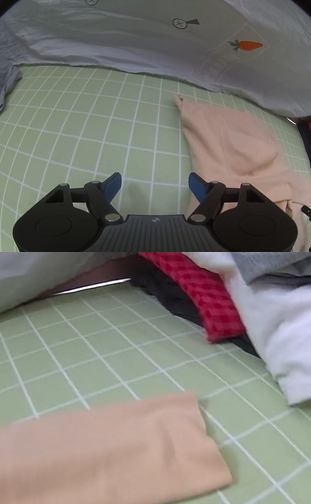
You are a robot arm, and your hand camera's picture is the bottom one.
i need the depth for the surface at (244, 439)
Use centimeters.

22.8 centimeters

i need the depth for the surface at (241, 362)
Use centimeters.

31.1 centimeters

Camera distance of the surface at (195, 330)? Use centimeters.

35.6 centimeters

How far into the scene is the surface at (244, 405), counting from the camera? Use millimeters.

259 millimeters

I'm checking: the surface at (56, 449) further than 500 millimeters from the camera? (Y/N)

N

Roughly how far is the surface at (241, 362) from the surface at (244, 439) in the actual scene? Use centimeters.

10.4 centimeters

